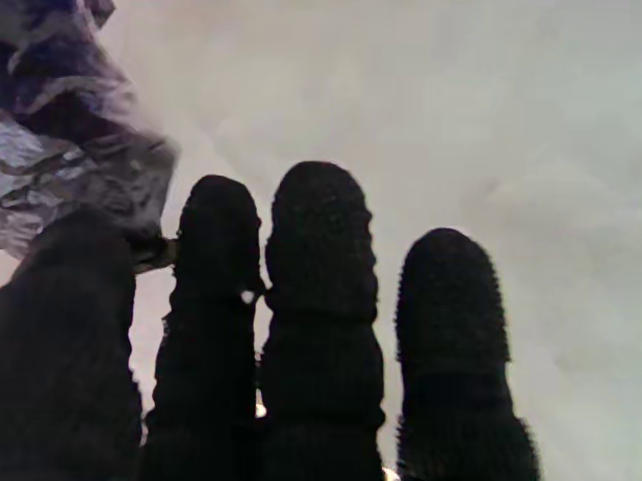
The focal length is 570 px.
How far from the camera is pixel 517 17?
515 millimetres

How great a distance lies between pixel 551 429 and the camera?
1.560 feet

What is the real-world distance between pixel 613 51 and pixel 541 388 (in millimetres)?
259

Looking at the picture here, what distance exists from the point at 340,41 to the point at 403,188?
15.8 centimetres

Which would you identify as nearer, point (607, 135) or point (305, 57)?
point (607, 135)

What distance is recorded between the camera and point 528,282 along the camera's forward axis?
0.497 metres

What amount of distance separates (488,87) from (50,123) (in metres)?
0.464

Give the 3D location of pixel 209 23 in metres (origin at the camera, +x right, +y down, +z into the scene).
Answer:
(-0.125, -0.244, 0.628)

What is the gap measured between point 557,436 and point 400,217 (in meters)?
0.208

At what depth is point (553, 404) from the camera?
18.77 inches

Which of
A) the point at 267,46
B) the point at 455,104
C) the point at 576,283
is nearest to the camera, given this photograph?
the point at 576,283

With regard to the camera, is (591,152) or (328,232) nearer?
(328,232)

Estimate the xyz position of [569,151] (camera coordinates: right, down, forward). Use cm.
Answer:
(18.4, -6.9, 49.4)

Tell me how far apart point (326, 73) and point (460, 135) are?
142mm

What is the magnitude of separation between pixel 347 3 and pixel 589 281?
0.321 metres

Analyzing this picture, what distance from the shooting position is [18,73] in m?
0.112

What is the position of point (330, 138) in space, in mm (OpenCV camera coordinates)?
(6, -99, 574)

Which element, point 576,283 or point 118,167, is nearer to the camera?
point 118,167

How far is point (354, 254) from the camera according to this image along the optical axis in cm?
10.7

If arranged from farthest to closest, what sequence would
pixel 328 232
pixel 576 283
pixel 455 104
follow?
pixel 455 104
pixel 576 283
pixel 328 232

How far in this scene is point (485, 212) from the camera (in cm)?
51.7

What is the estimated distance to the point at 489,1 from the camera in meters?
0.524

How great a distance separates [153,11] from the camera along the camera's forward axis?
26.25 inches
